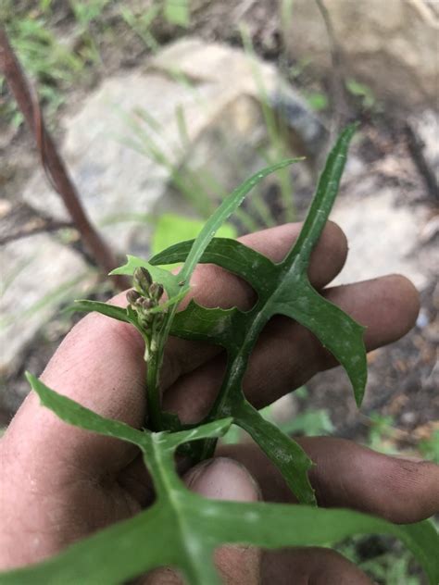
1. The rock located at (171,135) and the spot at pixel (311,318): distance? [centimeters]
46.2 cm.
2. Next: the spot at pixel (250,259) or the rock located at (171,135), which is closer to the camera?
The spot at pixel (250,259).
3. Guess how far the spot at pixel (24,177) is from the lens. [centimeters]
110.7 cm.
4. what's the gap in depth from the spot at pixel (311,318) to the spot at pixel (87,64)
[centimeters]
60.7 cm.
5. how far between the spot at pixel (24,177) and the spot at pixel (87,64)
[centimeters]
19.1 cm.
